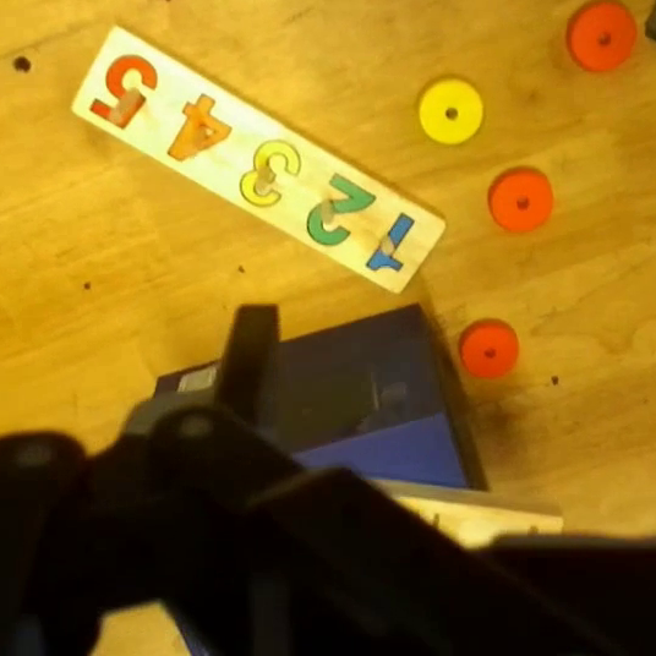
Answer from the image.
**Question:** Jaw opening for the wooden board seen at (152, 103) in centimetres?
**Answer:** Roughly 5.3 cm

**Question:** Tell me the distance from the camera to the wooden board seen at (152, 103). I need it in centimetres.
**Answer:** Roughly 48.7 cm

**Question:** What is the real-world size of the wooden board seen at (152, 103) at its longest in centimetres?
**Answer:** Roughly 21.5 cm

